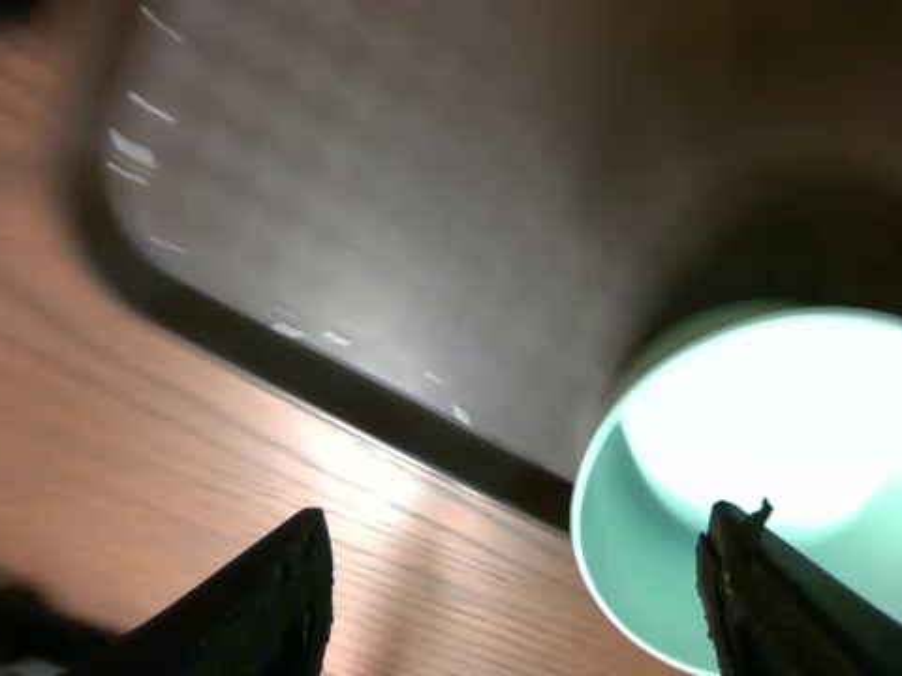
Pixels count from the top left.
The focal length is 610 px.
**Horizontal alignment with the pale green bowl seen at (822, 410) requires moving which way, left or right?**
Right.

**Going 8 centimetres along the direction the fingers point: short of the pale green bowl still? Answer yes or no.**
Yes.

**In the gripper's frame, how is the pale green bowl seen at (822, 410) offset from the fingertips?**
10.4 centimetres to the right / 3.5 centimetres down / 10.1 centimetres forward.

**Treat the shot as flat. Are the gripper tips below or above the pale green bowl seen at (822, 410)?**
Below.

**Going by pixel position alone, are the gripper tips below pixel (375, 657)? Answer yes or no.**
No.

